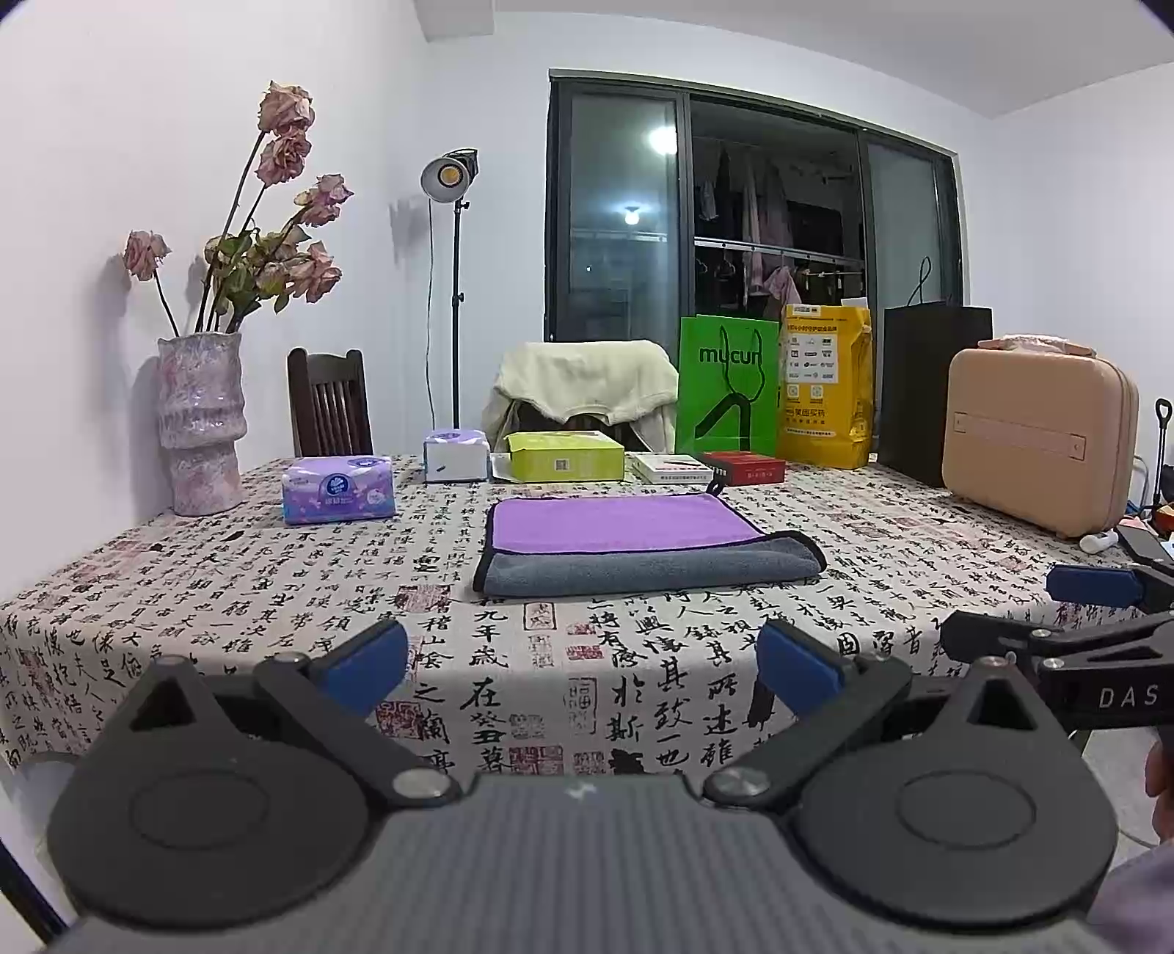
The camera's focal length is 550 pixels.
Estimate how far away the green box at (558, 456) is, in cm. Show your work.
Physical size: about 17.3 cm
Edge pixels: (508, 458), (624, 455)
Size in pixels = sqrt((624 - 508)^2 + (458 - 455)^2) = 116 px
Depth = focal length * physical size / size in pixels = 550 * 17.3 / 116 = 82.0 cm
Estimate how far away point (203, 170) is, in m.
0.607
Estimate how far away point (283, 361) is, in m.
1.041
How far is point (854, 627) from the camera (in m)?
0.352
